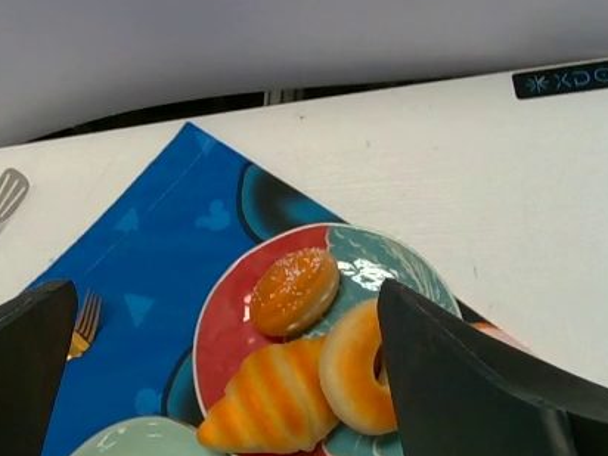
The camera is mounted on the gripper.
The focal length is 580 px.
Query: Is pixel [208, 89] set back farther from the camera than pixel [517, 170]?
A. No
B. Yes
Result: B.
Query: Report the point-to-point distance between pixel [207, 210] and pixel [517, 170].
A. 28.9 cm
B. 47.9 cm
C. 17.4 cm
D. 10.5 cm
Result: A.
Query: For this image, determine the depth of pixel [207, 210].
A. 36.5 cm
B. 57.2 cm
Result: B.
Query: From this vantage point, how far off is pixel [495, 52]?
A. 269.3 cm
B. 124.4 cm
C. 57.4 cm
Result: C.
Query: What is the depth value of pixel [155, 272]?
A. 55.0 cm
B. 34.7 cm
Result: A.
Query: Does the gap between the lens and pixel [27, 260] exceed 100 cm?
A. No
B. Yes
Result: A.
